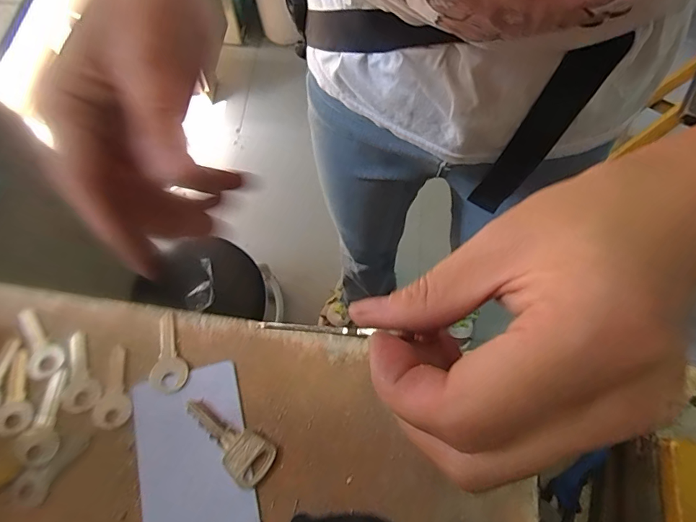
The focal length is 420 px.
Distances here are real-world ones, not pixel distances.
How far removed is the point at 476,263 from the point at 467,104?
235 mm

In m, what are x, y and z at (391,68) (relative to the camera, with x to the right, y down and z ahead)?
(0.034, -0.151, 0.329)

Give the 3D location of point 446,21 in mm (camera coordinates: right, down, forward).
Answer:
(58, -141, 247)

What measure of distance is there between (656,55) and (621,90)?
0.029 metres

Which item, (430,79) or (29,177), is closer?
(430,79)

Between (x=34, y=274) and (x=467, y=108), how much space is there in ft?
1.987

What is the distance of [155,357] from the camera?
0.754 feet

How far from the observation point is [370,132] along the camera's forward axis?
0.432 metres

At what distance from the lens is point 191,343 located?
9.20 inches

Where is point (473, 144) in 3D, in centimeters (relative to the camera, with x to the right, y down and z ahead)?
(10.9, -10.1, 36.4)

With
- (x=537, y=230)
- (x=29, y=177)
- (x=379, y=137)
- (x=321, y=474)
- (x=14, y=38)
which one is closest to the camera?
(x=537, y=230)

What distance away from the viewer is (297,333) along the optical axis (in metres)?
0.238

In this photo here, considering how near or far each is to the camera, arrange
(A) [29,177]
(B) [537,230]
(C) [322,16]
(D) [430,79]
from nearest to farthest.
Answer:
(B) [537,230] < (D) [430,79] < (C) [322,16] < (A) [29,177]

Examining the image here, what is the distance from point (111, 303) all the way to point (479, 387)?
22.4cm

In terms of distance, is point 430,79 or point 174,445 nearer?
point 174,445

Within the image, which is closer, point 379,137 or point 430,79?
point 430,79

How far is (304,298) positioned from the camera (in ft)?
3.649

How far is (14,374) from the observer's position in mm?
224

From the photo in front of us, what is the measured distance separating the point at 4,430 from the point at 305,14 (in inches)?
15.39

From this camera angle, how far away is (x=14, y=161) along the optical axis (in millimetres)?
586

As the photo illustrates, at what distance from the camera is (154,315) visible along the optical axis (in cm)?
24.0

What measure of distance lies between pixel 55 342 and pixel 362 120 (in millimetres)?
321

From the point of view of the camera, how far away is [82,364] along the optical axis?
0.227 m
